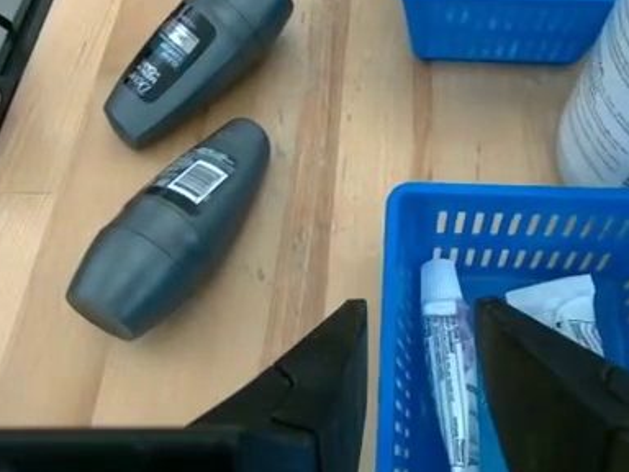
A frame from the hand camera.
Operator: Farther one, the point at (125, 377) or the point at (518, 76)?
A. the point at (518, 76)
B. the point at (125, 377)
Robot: A.
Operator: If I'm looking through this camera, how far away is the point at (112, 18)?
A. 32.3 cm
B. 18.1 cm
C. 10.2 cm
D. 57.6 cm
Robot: A.
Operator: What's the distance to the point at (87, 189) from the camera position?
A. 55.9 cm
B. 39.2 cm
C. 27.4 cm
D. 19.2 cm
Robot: C.
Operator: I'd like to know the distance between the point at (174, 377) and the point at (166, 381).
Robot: 0.3 cm
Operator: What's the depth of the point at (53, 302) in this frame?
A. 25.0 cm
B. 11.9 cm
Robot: A.
